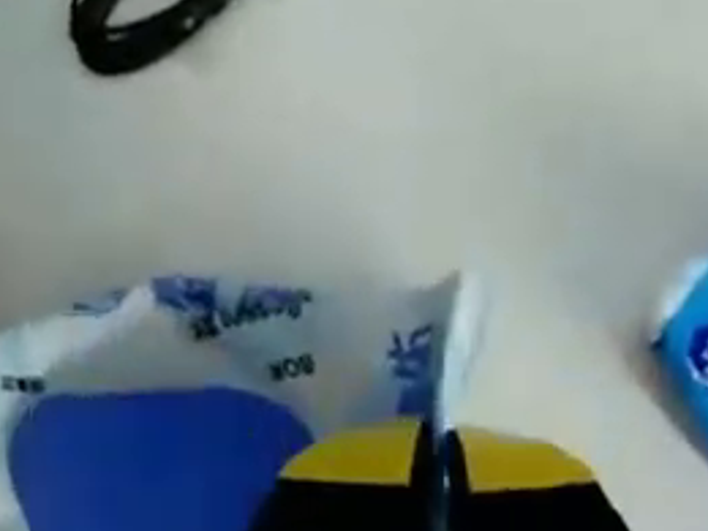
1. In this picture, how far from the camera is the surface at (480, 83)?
18.7 centimetres
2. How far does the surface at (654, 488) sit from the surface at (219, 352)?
12.6 centimetres
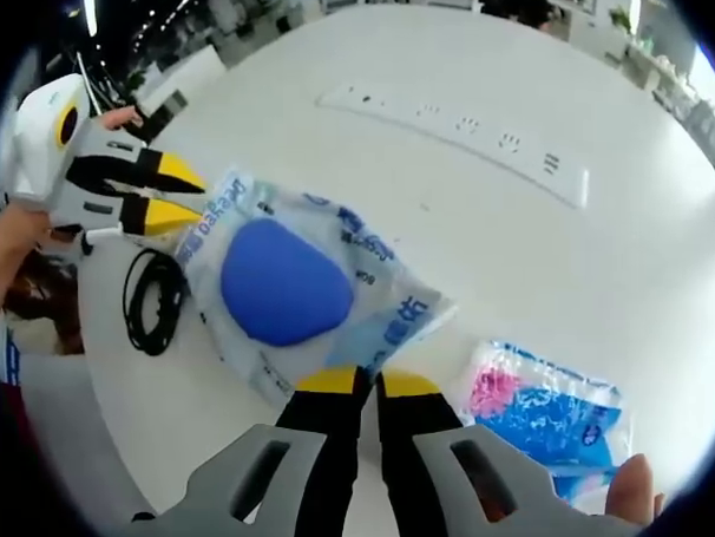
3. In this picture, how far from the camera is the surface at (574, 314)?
11.6 centimetres
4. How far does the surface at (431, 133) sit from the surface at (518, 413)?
22.1 centimetres
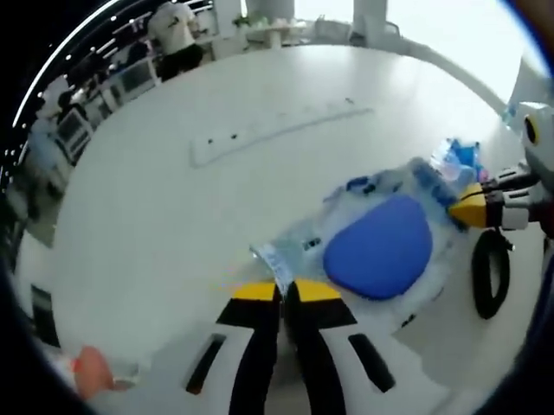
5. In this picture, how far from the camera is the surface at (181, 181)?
18.9 centimetres
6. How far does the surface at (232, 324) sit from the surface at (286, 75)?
44.1 centimetres
